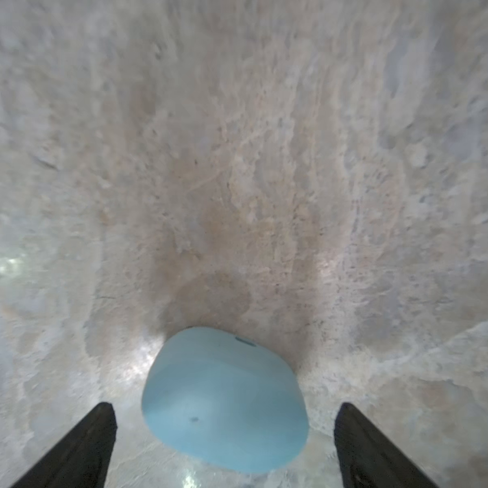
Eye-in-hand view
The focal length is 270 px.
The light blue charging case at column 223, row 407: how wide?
around 5.9 centimeters

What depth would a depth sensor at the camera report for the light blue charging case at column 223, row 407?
around 9.3 centimeters

